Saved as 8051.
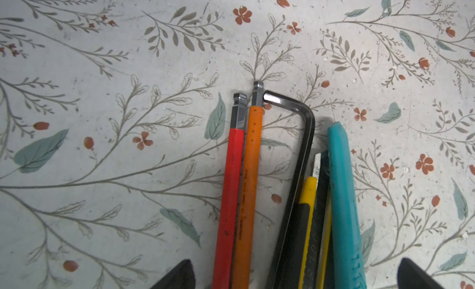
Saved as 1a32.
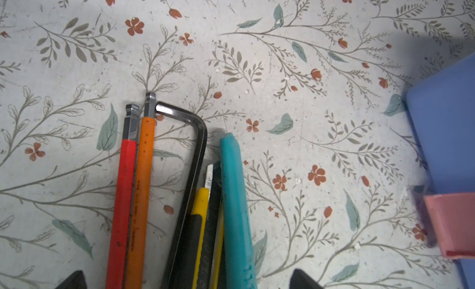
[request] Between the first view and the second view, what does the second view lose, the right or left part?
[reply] left
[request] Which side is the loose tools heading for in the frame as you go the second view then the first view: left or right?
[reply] right
